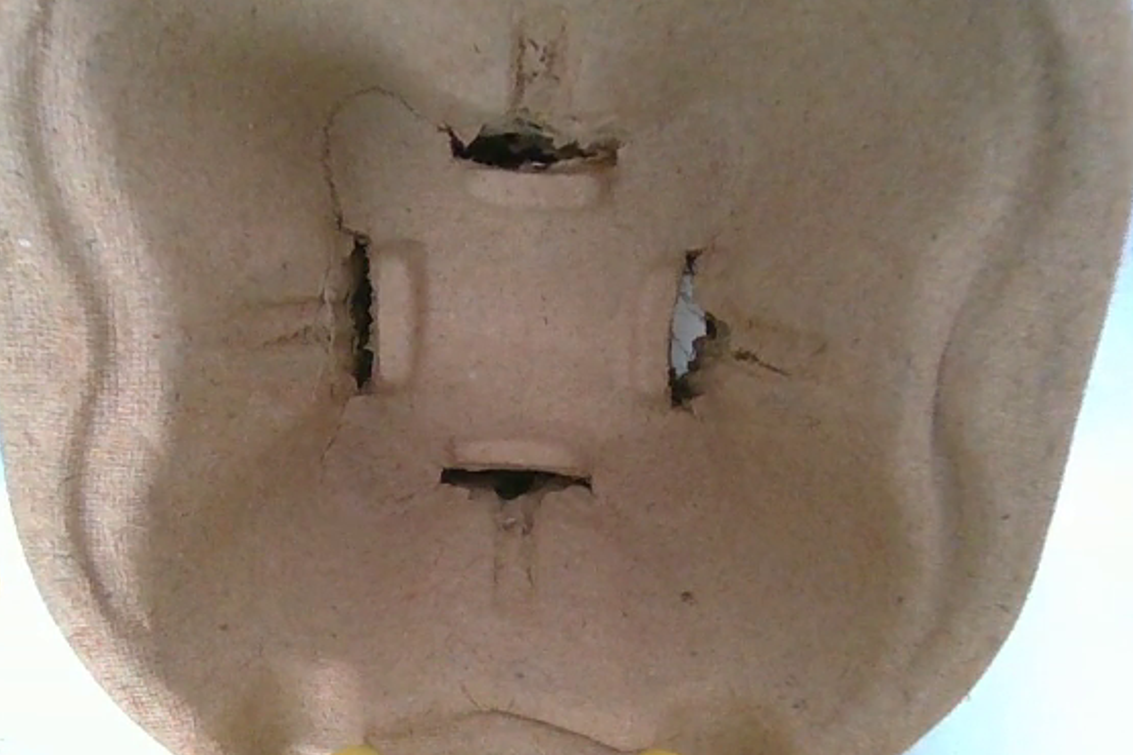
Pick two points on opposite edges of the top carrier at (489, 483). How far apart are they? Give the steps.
Actual size ≈ 10.5 cm
Edges: (9, 483), (1058, 483)
Apparent size = 1058 − 9 = 1049 px
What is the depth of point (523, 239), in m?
0.116
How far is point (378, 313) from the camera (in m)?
0.119
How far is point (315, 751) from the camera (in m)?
0.101
